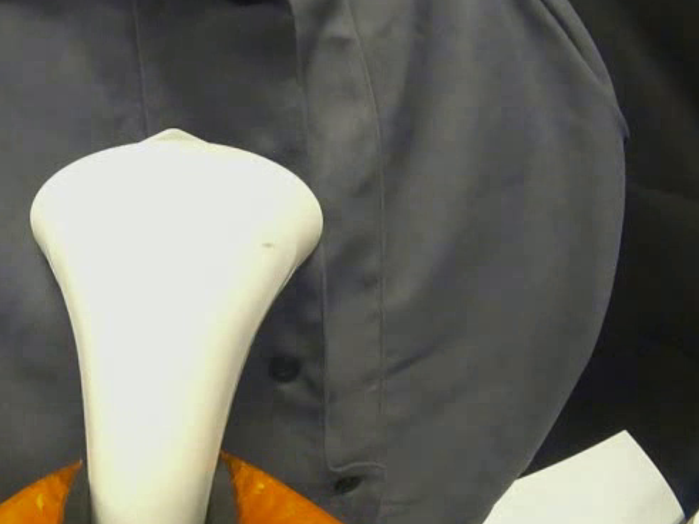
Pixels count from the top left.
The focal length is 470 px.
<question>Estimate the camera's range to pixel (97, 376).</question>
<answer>4.4 inches</answer>
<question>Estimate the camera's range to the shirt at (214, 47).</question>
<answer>6.5 inches</answer>
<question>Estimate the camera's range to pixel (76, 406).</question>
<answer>7.2 inches</answer>
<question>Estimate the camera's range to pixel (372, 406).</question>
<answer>9.8 inches</answer>
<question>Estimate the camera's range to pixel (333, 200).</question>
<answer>8.1 inches</answer>
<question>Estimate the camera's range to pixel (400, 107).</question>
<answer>8.4 inches</answer>
